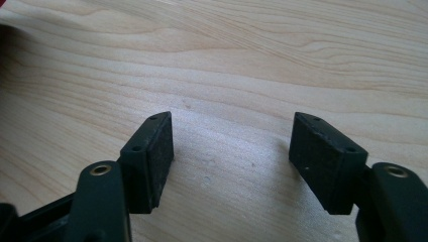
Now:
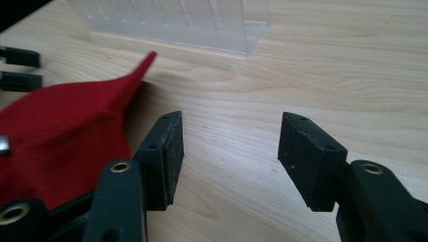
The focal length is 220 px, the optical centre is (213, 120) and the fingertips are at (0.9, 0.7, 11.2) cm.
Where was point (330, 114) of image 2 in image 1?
[290, 90]
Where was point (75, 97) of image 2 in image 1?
out of view
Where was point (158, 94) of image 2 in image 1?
[30, 48]
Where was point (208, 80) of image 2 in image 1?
[117, 31]
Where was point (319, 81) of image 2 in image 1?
[276, 42]
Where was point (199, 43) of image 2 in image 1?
out of view
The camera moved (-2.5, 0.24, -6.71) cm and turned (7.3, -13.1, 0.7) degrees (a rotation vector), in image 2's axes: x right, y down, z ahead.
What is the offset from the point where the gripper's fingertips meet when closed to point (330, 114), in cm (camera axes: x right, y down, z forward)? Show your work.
In image 1: (290, 90)
Lens distortion: small
Corrected for the turn = (290, 90) rotated by (-7.3, 13.1, -0.7) degrees = (351, 115)
Parallax in x = 351 - 330 = 21 px
Pixels from centre = 351 - 213 = 138 px
Depth = (focal length · move right - pixels from centre · move ahead) / parallax = (220 · (-2.5) - 138 · (-6.71)) / 21 = (-550 - (-925.98)) / 21 = 375.98 / 21 = 17.9 cm
Right of the camera = (x - centre x) · depth / focal length = (330 - 213) · 17.9 / 220 = 9.5 cm
Down from the camera = (y - centre y) · depth / focal length = (114 - 120) · 17.9 / 220 = -0.5 cm
Offset = (right, down, depth) - fingertips = (9.5, -0.5, 17.9) - (0.9, 0.7, 11.2) = (8.6, -1.2, 6.7) cm
Between the fingers? no
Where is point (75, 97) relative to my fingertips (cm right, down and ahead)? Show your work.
In image 1: out of view, so can't triangulate
Depth by eye ≈ 24.3 cm
Right of the camera ≈ -15.4 cm
Down from the camera ≈ -2.6 cm
Offset = (right, down, depth) - fingertips = (-15.4, -2.6, 24.3) - (0.9, 0.7, 11.2) = (-16.3, -3.3, 13.1) cm
Between the fingers? no
